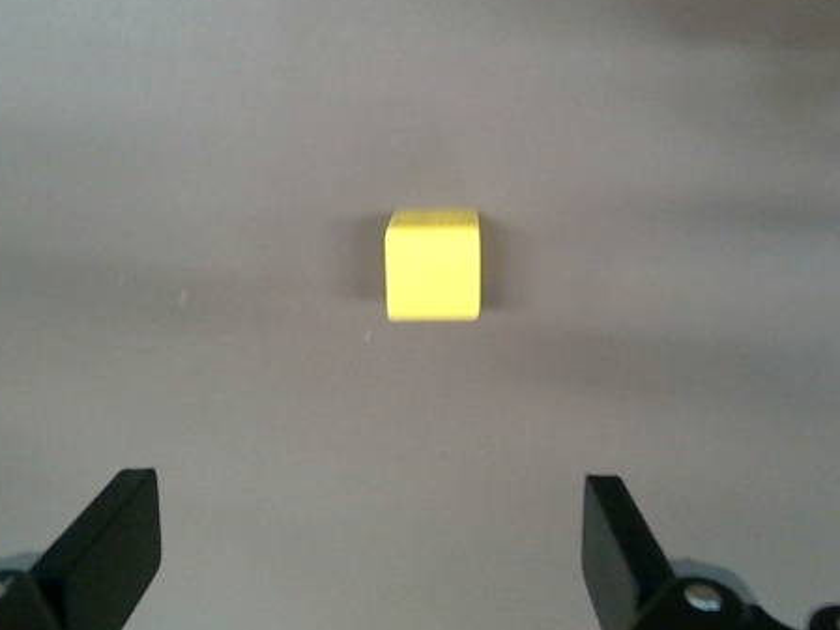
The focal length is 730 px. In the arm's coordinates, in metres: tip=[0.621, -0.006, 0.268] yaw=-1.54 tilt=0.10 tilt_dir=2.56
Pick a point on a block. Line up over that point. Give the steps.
Block: pixel (434, 264)
Where the gripper would land: (424, 261)
Error right in the picture ≈ 0.005 m
Error up in the picture ≈ -0.001 m
Picture right, in the arm's axes = (cos(yaw), sin(yaw)) = (cos(-1.54), sin(-1.54)) = (0.031, -1.000)
Picture up, in the arm's axes = (-sin(yaw), cos(yaw)) = (1.000, 0.031)
Move = error right × picture right + error up × picture up = 0.005 × (0.031, -1.000) + (-0.001) × (1.000, 0.031) = (-0.001, -0.005) m
Goal = tip + move = (0.621, -0.006) + (-0.001, -0.005) = (0.620, -0.011) m
Distance to move = √((-0.001)² + (-0.005)²) = 0.005 m
Lined up to begin with (within 0.02 m)? 0.005 < 0.02, so yes
